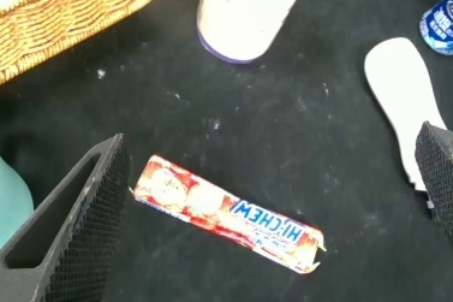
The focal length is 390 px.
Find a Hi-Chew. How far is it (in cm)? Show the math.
Position in the image: (224, 211)
Opposite edges: (141, 174), (316, 256)
Span in the image = √((316 - 141)² + (256 - 174)²) = 193 px
Physical span ≈ 12.6 cm
Depth = focal length · physical span / span in the image = 390 · 12.6 / 193 = 25.5 cm
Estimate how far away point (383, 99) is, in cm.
31.7
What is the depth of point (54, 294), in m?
0.070
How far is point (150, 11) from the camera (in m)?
0.304
